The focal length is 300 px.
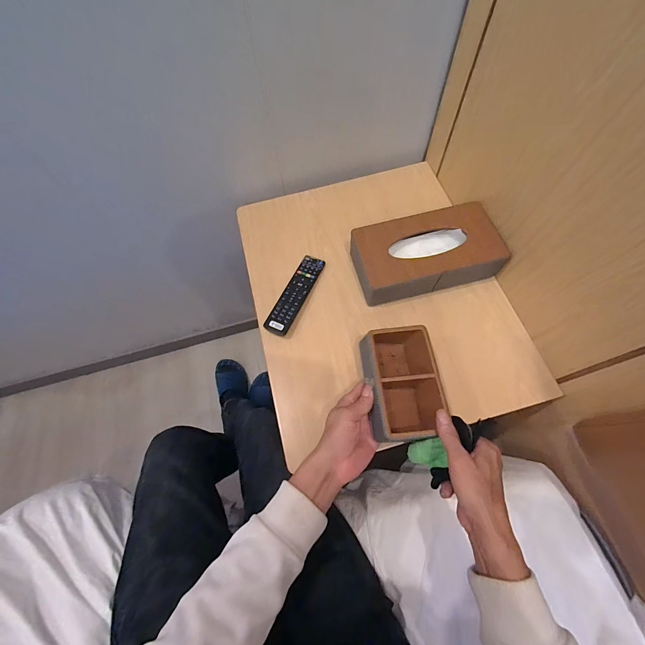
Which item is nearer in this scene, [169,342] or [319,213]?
[319,213]

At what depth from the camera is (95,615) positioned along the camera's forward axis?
444mm

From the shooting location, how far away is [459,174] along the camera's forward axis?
60.9 cm

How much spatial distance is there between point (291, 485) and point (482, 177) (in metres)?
0.597

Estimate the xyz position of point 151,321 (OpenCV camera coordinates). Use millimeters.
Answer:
(-693, -6, 1229)

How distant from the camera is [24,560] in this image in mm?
471

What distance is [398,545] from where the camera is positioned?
1.621ft

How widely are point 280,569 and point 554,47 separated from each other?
2.272 feet

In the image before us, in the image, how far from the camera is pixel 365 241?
1.790ft

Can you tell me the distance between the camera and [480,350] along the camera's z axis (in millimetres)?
524

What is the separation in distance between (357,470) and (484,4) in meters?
0.685

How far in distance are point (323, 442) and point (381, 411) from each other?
86mm

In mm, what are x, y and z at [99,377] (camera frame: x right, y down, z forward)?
(-944, 233, 1288)

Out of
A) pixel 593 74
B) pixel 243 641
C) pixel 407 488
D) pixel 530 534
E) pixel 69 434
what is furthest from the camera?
pixel 69 434

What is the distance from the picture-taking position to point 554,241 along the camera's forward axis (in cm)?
43.9

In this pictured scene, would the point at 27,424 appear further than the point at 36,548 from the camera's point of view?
Yes

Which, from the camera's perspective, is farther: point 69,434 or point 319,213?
point 69,434

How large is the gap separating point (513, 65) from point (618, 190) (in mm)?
244

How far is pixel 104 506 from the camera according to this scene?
564 mm

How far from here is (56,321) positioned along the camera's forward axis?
49.16 inches

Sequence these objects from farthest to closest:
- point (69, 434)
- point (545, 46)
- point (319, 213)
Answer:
point (69, 434) → point (319, 213) → point (545, 46)

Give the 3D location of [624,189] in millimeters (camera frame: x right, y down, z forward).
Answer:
(338, -149, 340)

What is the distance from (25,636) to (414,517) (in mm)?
571
